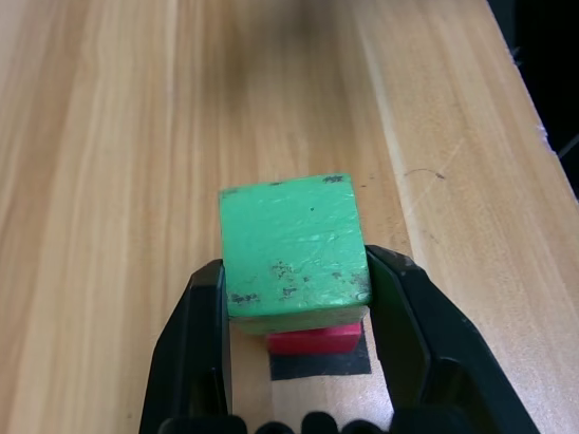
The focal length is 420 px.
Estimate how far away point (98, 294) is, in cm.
23.7
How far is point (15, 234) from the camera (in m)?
0.26
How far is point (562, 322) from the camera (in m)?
0.20
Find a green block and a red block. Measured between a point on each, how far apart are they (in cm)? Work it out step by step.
Green block: pixel (294, 249), depth ≈ 11.3 cm
Red block: pixel (333, 339), depth ≈ 17.1 cm
Gap in the image plane ≈ 4.4 cm
Depth gap = 17.1 - 11.3 = 5.8 cm
Straight-line distance = √(gap in the image plane² + depth gap²) = √(4.4² + 5.8²) = 7.3 cm
